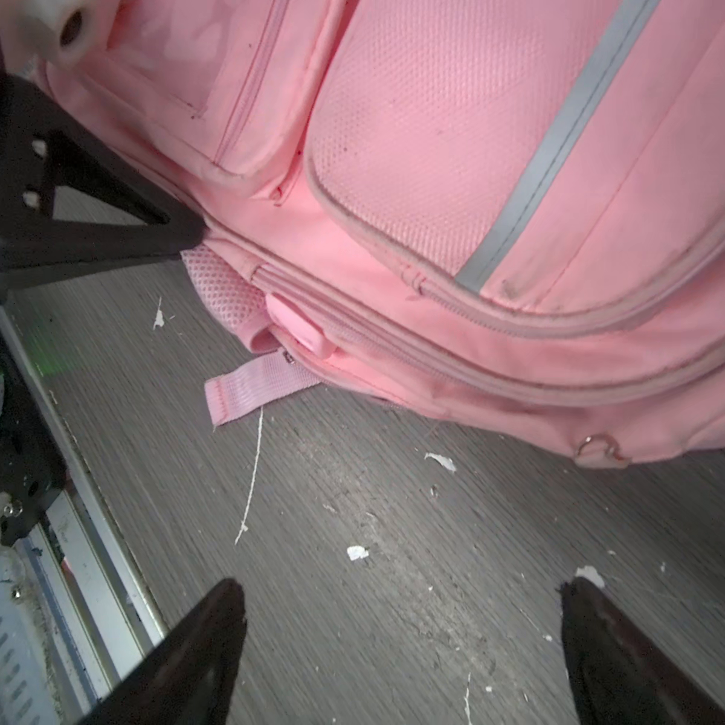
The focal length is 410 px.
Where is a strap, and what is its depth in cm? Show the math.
Location: (274, 376)
Edge pixels: (250, 362), (267, 403)
Apparent span = √((267 - 250)² + (403 - 362)²) = 44 px
True span ≈ 2.6 cm
Depth = focal length × true span / apparent span = 410 × 2.6 / 44 = 24.2 cm
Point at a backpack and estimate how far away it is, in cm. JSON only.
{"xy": [617, 230], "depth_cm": 11.5}
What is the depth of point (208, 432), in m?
0.242
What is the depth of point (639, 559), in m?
0.162
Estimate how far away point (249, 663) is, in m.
0.212
